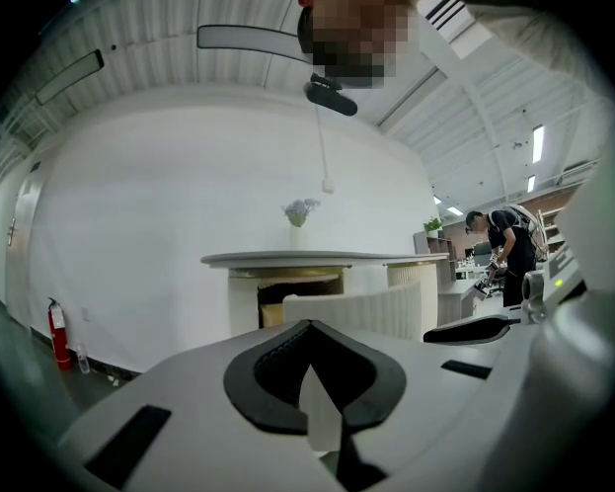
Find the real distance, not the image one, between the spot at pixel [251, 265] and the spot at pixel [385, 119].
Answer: 2.48 metres.
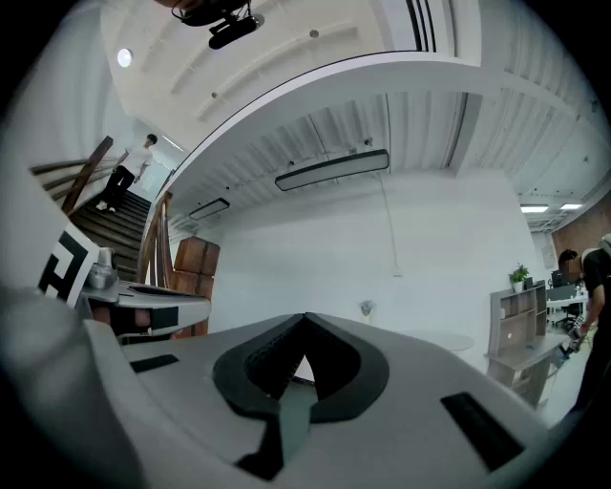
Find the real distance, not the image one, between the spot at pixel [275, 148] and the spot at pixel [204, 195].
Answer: 1.78 metres.
